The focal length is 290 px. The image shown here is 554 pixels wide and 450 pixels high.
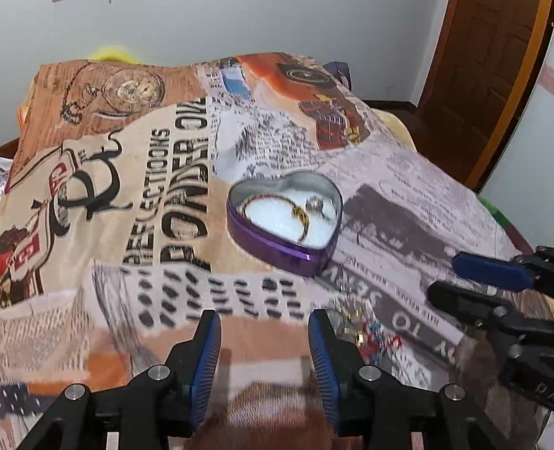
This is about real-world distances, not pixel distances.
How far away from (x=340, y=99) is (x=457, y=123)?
160.3cm

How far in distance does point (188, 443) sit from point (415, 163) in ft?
1.32

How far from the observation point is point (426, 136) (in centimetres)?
181.5

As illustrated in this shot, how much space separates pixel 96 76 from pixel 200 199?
0.45 m

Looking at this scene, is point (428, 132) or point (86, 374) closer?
point (86, 374)

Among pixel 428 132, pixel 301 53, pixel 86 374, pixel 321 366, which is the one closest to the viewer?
pixel 321 366

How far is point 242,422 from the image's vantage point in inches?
4.59

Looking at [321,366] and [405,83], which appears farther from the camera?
[405,83]

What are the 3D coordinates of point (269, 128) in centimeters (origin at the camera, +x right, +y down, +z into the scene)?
(-0.9, -13.0, 37.5)

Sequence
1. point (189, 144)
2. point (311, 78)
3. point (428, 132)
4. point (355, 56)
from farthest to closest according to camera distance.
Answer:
point (428, 132), point (355, 56), point (311, 78), point (189, 144)

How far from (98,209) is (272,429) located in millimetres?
223

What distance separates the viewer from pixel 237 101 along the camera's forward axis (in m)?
0.53

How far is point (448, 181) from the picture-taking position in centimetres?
34.8

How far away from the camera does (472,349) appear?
0.17 meters

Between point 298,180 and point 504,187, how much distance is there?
3.966ft

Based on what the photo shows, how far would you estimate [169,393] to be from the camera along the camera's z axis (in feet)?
0.22

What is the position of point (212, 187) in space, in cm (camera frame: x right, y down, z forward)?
(-6.1, -3.6, 27.1)

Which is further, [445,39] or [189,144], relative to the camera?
[445,39]

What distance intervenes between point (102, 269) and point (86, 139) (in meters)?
0.33

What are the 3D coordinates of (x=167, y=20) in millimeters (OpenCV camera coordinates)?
(-477, -937, 1003)

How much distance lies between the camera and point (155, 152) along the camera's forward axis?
30.1cm

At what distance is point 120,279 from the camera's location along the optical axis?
0.16m

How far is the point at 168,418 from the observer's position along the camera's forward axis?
6.0 cm
